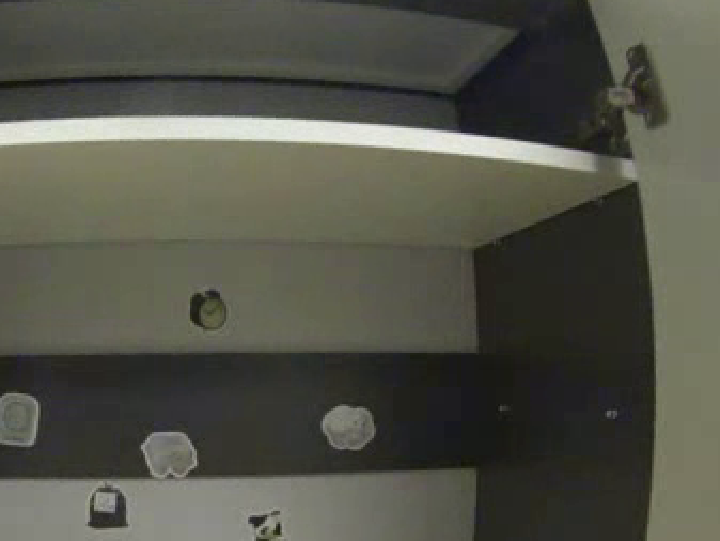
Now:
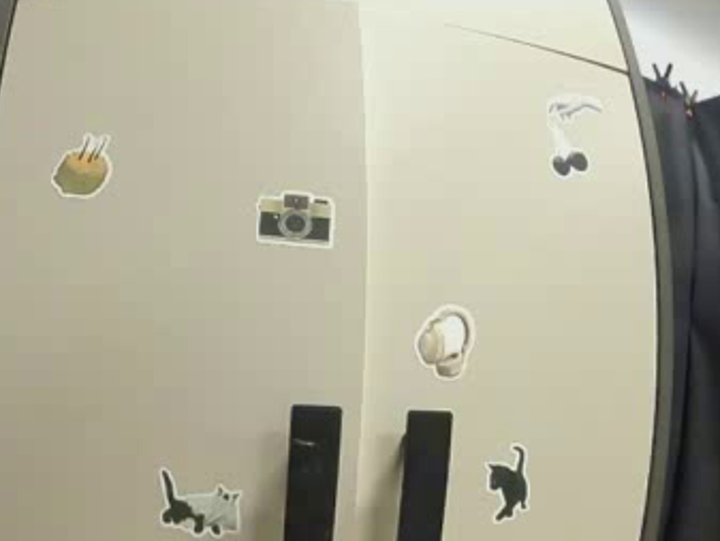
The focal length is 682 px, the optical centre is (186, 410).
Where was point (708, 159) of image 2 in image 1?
hidden
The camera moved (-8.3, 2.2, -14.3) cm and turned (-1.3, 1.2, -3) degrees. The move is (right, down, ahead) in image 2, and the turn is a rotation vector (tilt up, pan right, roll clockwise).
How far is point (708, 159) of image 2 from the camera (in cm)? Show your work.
Same point in image 1: hidden, so can't triangulate
Estimated depth ≈ 97.1 cm
